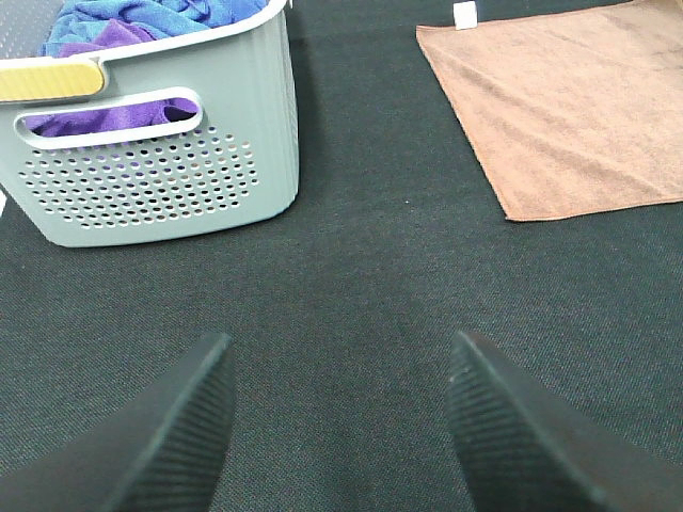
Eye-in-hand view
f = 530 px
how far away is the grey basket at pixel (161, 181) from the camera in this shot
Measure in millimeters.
I'd estimate 404 mm.

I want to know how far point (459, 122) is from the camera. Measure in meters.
Estimated at 0.551 m.

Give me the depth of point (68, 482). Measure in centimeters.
Its depth is about 6.4 cm.

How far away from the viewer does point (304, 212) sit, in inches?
I'd estimate 18.8 in.

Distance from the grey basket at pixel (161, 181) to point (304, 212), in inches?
Somewhere around 5.1 in.

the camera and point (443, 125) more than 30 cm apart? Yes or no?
Yes.

